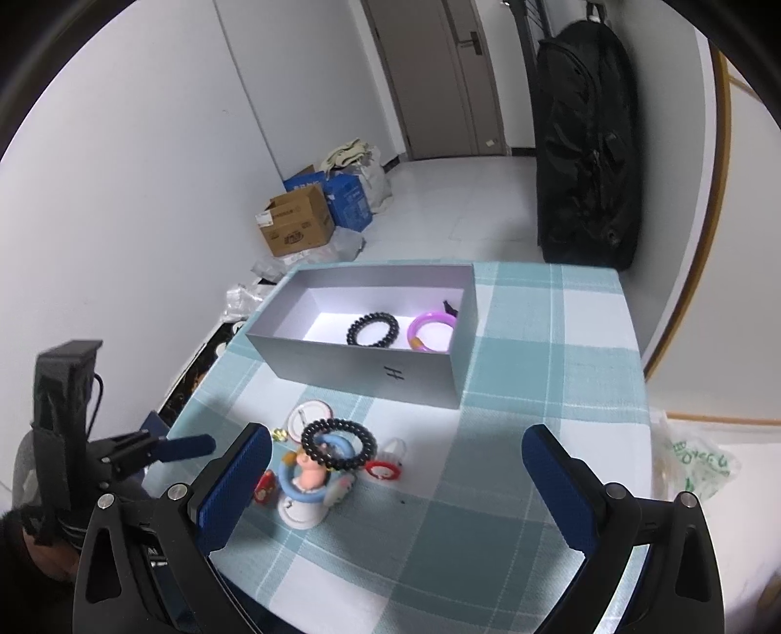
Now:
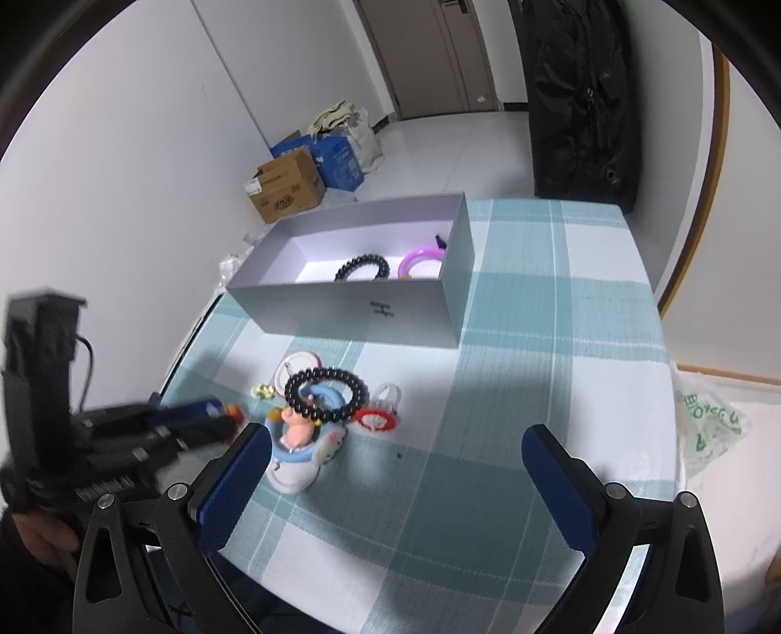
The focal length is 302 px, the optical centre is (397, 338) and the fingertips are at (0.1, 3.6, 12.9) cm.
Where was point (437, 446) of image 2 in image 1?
[437, 496]
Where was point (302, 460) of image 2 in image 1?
[314, 501]
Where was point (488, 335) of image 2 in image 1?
[487, 398]
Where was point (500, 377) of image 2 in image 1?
[496, 436]
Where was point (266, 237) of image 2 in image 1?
[282, 286]
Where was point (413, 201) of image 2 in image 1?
[425, 268]
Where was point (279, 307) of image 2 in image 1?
[295, 358]
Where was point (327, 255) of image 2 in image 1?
[340, 308]
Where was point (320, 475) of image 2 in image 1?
[330, 515]
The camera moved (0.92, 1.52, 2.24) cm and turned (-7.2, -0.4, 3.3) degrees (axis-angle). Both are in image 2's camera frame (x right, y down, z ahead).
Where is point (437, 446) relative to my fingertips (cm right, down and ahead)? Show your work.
Same point in image 1: (437, 496)
Lens distortion: too large to triangulate
Depth by eye ≈ 16.2 cm
Right of the camera ≈ 2.3 cm
Down from the camera ≈ 6.1 cm
Offset = (right, down, depth) - fingertips = (2.3, 6.1, 16.2) - (0.1, 3.6, 12.9) = (2.2, 2.5, 3.3) cm
If I closed now, would that point be between the fingertips? no
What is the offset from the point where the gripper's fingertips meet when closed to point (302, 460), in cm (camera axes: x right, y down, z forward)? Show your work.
Same point in image 1: (314, 501)
Lens distortion: noticeable, but triangulation still works here
Without the rotation = (314, 501) rotated by (7.2, 0.4, -3.3) degrees = (329, 459)
Shift in x = 329 - 302 = 27 px
Pixels from centre = 329 - 397 = -68 px
Depth = (focal length * move right - pixels from centre * move ahead) / shift = (302 * 0.92 - (-68) * 2.24) / 27 = (277.84 - (-152.32)) / 27 = 430.16 / 27 = 15.9 cm
Right of the camera ≈ -5.5 cm
Down from the camera ≈ 7.1 cm
Offset = (right, down, depth) - fingertips = (-5.5, 7.1, 15.9) - (0.1, 3.6, 12.9) = (-5.6, 3.5, 3.0) cm
If I closed now, would that point be between the fingertips? no
